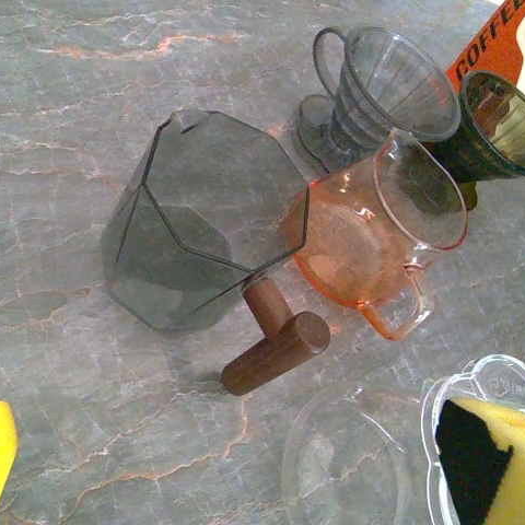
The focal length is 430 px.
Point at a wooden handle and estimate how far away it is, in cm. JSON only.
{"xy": [303, 338], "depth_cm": 18.1}
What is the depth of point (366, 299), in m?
0.29
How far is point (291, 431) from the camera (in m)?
0.26
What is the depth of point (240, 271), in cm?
18.2
